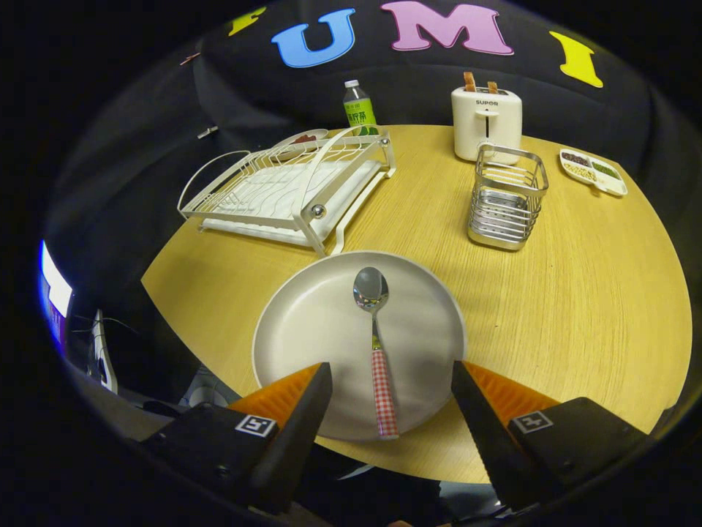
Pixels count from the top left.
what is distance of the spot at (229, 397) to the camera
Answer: Approx. 100cm.
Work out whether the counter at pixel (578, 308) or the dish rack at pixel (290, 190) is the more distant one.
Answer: The dish rack.
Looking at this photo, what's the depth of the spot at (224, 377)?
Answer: Approx. 23cm.
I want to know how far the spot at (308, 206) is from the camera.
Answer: Approx. 24cm.
